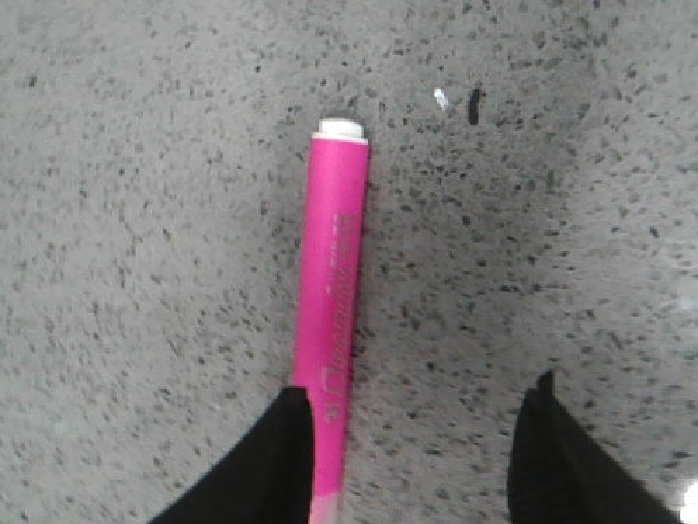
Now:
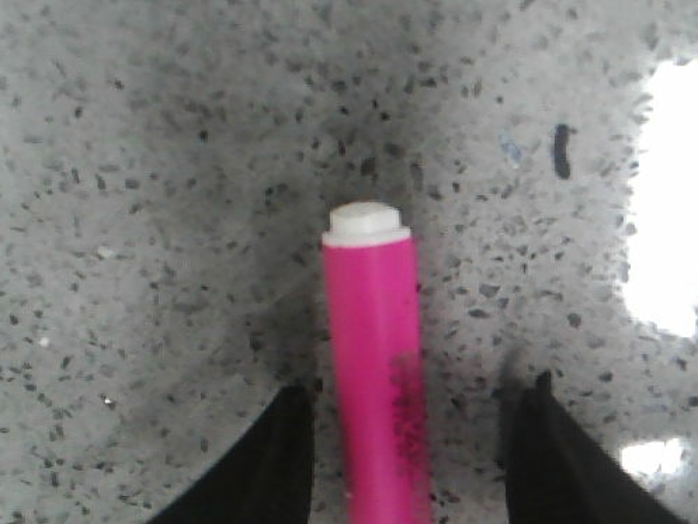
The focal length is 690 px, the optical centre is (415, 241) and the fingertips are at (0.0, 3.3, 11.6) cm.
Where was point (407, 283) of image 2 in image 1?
[360, 172]
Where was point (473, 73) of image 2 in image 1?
[427, 50]
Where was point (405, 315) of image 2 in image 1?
[351, 189]
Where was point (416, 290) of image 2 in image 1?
[367, 182]
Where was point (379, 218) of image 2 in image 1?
[349, 127]
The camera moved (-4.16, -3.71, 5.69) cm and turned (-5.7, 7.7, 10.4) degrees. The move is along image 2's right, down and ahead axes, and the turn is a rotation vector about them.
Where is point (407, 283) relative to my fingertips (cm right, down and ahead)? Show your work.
In image 1: (360, 172)
Lens distortion: small
Corrected for the turn = (360, 172) rotated by (5.7, -7.7, -10.4) degrees = (246, 120)
Disparity in y = 120 - 283 = -163 px
Pixels from centre = 120 - 241 = -121 px
Depth = (focal length · move down - pixels from centre · move ahead) / disparity = (690 · (-3.71) - (-121) · 5.69) / (-163) = (-2559.9 - (-688.49)) / (-163) = -1871.41 / (-163) = 11.5 cm
Right of the camera = (x - centre x) · depth / focal length = (407 - 415) · 11.5 / 690 = -0.1 cm
Down from the camera = (y - centre y) · depth / focal length = (283 - 241) · 11.5 / 690 = 0.7 cm
From the fingertips = (right, down, depth) - fingertips = (-0.1, 0.7, 11.5) - (0.0, 3.3, 11.6) = (-0.1, -2.6, -0.1) cm
Between the fingers? no
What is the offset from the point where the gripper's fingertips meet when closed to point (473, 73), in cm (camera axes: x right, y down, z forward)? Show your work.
In image 1: (427, 50)
Lens distortion: small
Corrected for the turn = (427, 50) rotated by (5.7, -7.7, -10.4) degrees = (290, -19)
Disparity in x = 290 - 473 = -183 px
Pixels from centre = 290 - 415 = -125 px
Depth = (focal length · move right - pixels from centre · move ahead) / disparity = (690 · (-4.16) - (-125) · 5.69) / (-183) = (-2870.4 - (-711.25)) / (-183) = -2159.15 / (-183) = 11.8 cm
Right of the camera = (x - centre x) · depth / focal length = (473 - 415) · 11.8 / 690 = 1.0 cm
Down from the camera = (y - centre y) · depth / focal length = (73 - 241) · 11.8 / 690 = -2.9 cm
From the fingertips = (right, down, depth) - fingertips = (1.0, -2.9, 11.8) - (0.0, 3.3, 11.6) = (1.0, -6.2, 0.2) cm
Between the fingers? no
